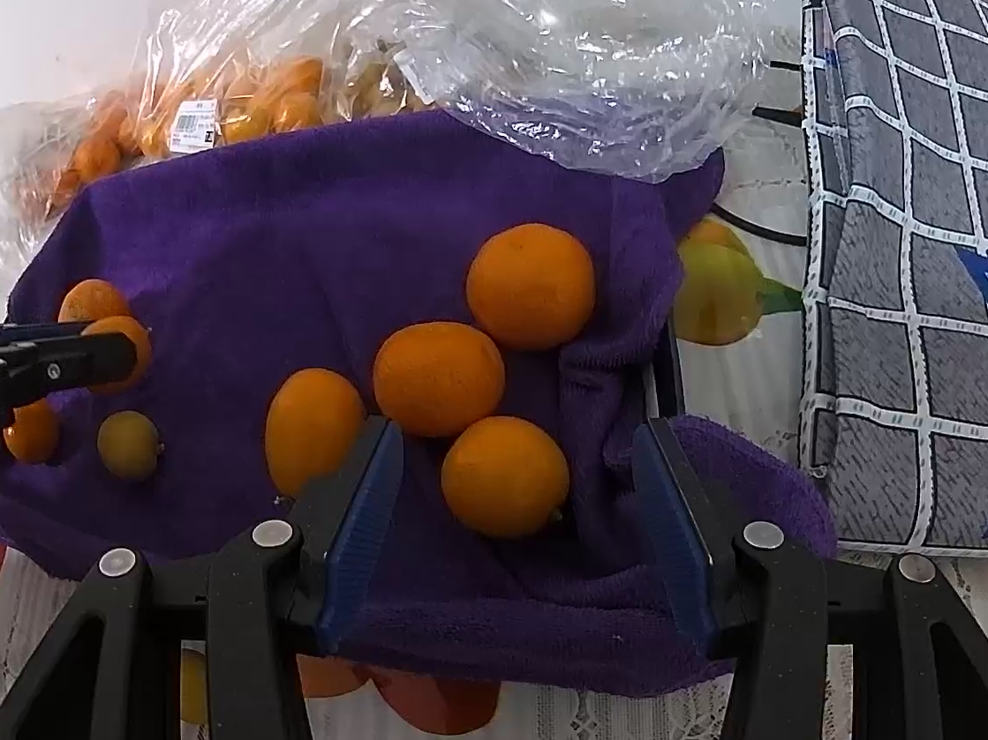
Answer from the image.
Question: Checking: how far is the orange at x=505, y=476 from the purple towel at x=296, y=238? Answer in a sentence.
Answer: Measured point to point, the orange and the purple towel are 16.5 cm apart.

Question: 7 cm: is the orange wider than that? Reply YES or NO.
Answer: NO

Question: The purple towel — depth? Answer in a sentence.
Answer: Relative to the camera, the purple towel sits at a depth of 24.2 cm.

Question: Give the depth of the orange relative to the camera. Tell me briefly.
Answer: The orange is at a depth of 13.3 cm.

